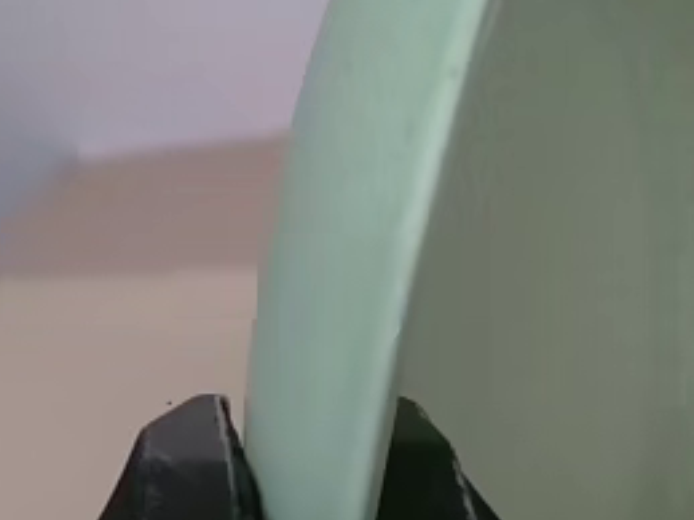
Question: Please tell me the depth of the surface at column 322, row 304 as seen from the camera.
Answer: 2.7 inches

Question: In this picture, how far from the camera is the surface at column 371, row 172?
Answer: 2.7 inches

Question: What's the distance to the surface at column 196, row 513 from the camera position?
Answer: 2.6 inches

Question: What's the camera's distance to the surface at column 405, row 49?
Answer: 2.7 inches

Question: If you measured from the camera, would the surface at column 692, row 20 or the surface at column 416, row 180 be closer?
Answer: the surface at column 416, row 180

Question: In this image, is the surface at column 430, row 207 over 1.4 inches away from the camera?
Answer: yes

